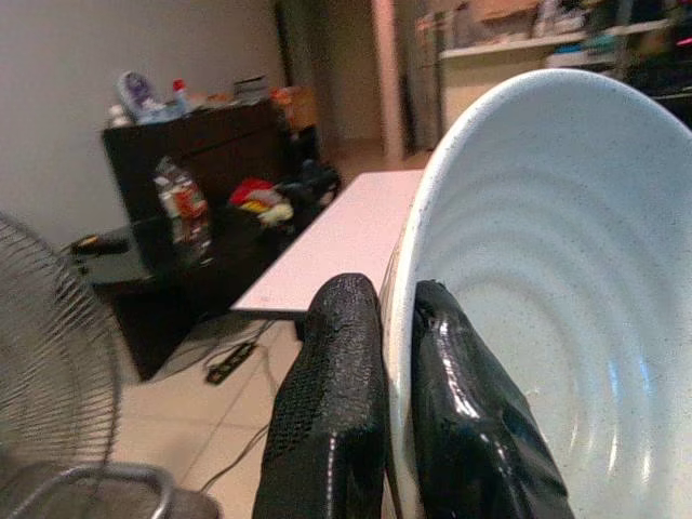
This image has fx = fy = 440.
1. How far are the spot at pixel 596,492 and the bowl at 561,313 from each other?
About 5.7 centimetres.
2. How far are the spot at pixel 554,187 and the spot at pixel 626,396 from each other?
About 7.6 centimetres.
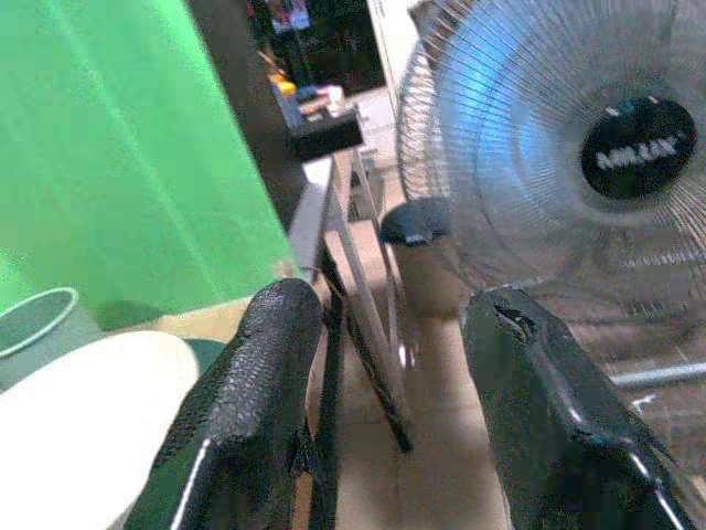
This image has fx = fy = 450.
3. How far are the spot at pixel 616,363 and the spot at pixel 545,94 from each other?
About 33.5 centimetres.
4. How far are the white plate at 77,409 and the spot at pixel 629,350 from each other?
About 56.9 centimetres.
